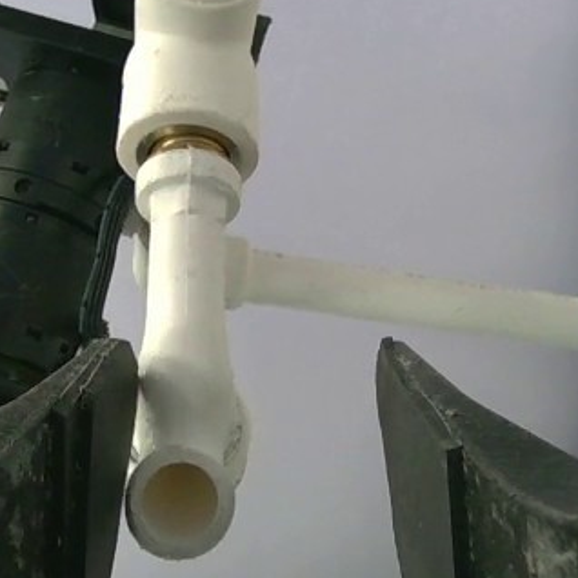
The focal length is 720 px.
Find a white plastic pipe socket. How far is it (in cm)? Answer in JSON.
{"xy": [193, 431], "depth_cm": 14.4}
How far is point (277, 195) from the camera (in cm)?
65.2
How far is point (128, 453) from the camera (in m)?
0.14
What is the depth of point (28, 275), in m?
0.23
